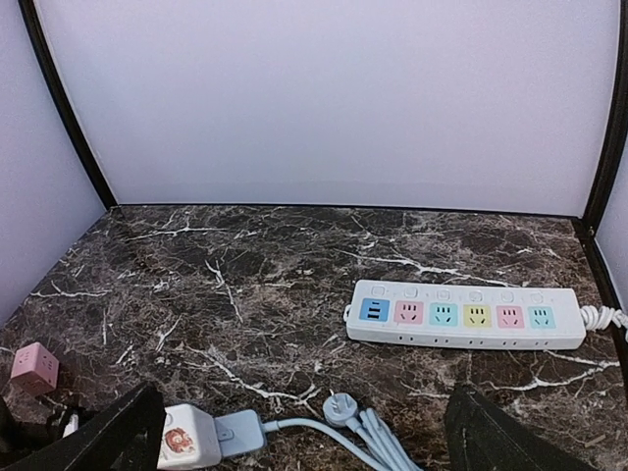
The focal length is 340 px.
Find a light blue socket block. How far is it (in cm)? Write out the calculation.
Location: (374, 309)
Opposite edges: (361, 308), (387, 311)
Apparent span = √((387 - 361)² + (311 - 308)²) = 26 px
Real span ≈ 3.2 cm
Distance from the camera = focal length · real span / apparent span = 340 · 3.2 / 26 = 41.8 cm
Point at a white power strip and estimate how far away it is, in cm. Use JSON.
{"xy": [489, 318], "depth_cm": 34.6}
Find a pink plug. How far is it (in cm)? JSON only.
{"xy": [35, 365], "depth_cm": 37.0}
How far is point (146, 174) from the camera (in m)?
0.779
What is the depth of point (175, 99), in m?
0.617
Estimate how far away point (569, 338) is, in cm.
29.5
